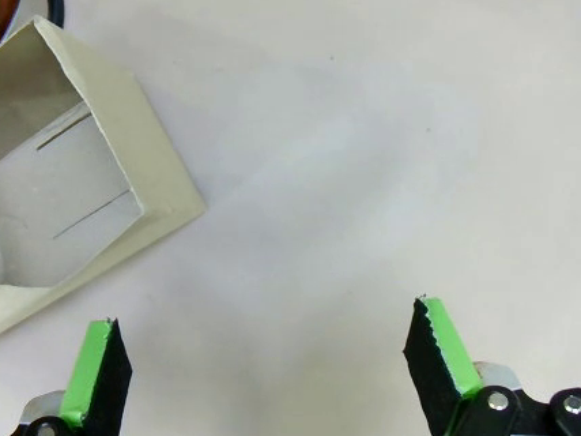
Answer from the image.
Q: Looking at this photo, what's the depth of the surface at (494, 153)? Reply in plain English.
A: 0.233 m, roughly.
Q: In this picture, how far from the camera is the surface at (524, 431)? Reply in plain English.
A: Approximately 0.088 m.
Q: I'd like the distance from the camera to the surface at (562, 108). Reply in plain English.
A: Maybe 0.232 m.
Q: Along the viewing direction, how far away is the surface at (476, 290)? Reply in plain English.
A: It's 0.232 m away.
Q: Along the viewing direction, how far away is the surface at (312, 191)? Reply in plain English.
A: The camera is 0.236 m from the surface at (312, 191).
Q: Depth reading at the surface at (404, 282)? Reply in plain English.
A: It's roughly 0.233 m from the lens.
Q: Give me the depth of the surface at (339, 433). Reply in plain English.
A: Close to 0.233 m.
